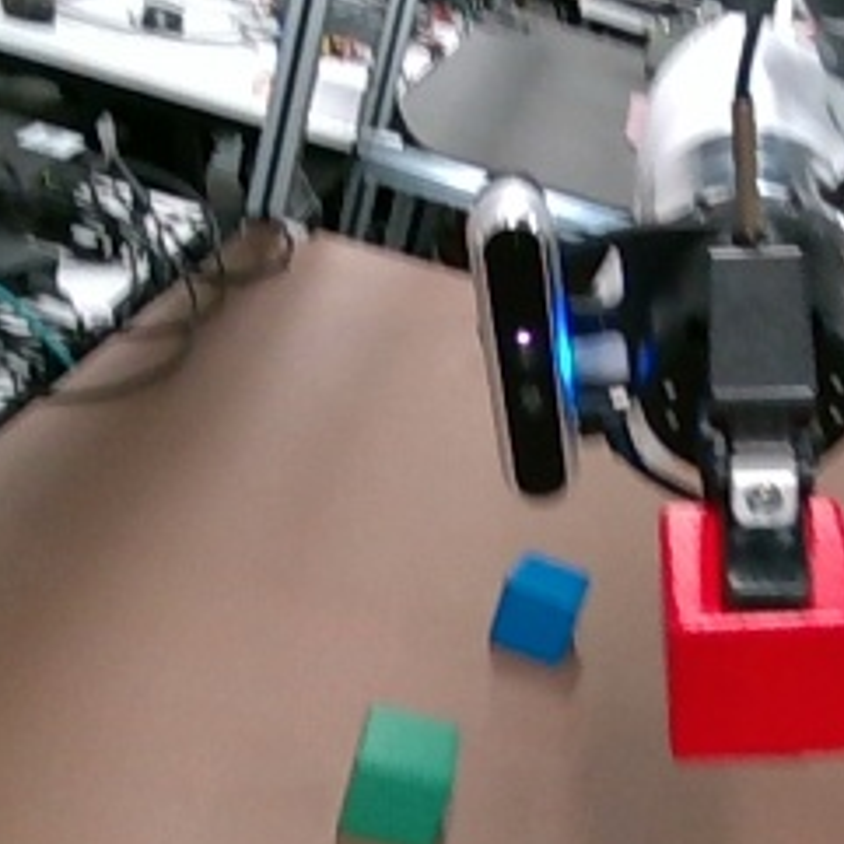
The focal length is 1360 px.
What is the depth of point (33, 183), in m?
1.241
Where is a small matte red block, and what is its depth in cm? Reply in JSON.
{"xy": [768, 681], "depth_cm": 44.0}
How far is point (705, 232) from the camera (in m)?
0.462
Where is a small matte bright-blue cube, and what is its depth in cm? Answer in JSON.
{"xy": [541, 600], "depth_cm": 87.8}
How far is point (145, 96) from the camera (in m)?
2.158
